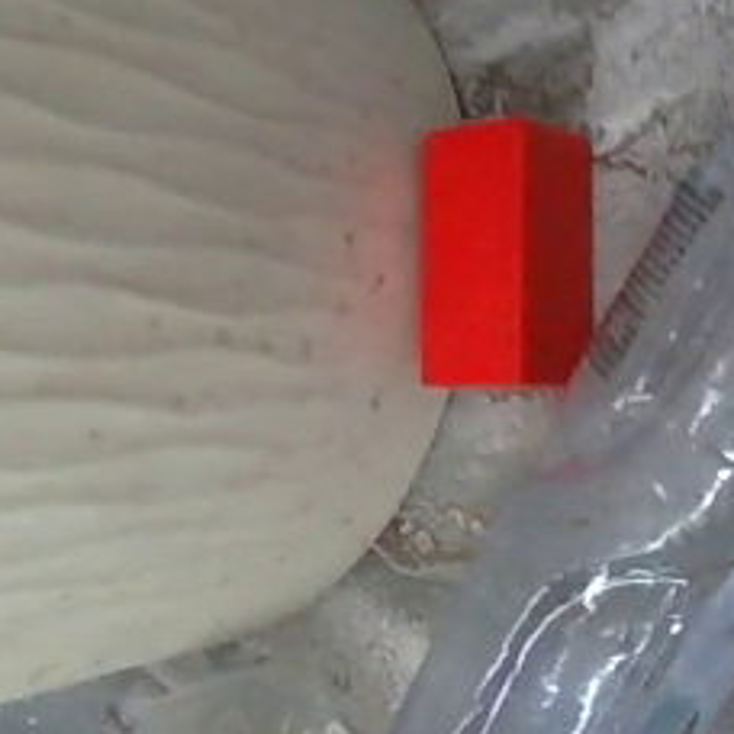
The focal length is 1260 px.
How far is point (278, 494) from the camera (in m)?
0.28
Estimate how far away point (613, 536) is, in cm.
22.9
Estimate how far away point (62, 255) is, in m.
0.21
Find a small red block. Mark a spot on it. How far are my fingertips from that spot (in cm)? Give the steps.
Where the fingertips would meet: at (530, 699), depth ≈ 9.3 cm
Small red block: at (507, 249), depth ≈ 27.8 cm
Ahead = object depth - fingertip depth = 27.8 - 9.3 = 18.5 cm
Right of the fingertips ≈ -0.3 cm
Down from the fingertips ≈ -3.0 cm
Distance = √(ahead² + right² + down²) = √(18.5² + (-0.3)² + (-3.0)²) = 18.7 cm
